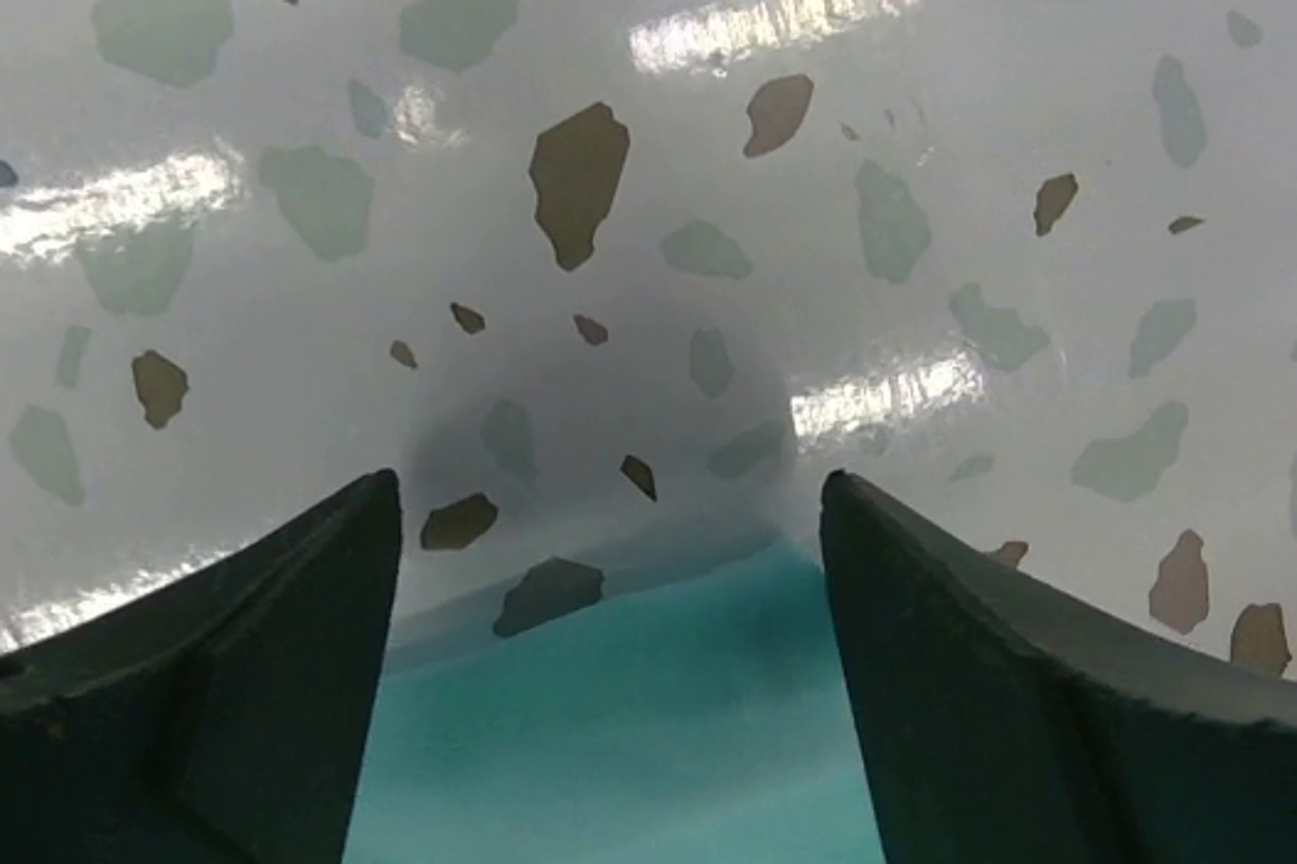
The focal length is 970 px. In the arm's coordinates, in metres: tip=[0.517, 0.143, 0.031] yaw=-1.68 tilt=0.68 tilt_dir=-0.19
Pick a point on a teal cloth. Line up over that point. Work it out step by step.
Teal cloth: at (623, 784)
Where the gripper would land: (604, 474)
Error right in the picture: about 0.004 m
Error up in the picture: about -0.061 m
Picture right, in the arm's axes = (cos(yaw), sin(yaw)) = (cos(-1.68), sin(-1.68)) = (-0.109, -0.994)
Picture up, in the arm's axes = (-sin(yaw), cos(yaw)) = (0.994, -0.109)
Move = error right * picture right + error up * picture up = 0.004 * (-0.109, -0.994) + (-0.061) * (0.994, -0.109) = (-0.061, 0.003) m
Target = tip + move = (0.517, 0.143) + (-0.061, 0.003) = (0.456, 0.146) m
Length of the move = sqrt((-0.061)^2 + 0.003^2) = 0.061 m
Already lined up (within 0.02 m)? 0.061 >= 0.02, so no
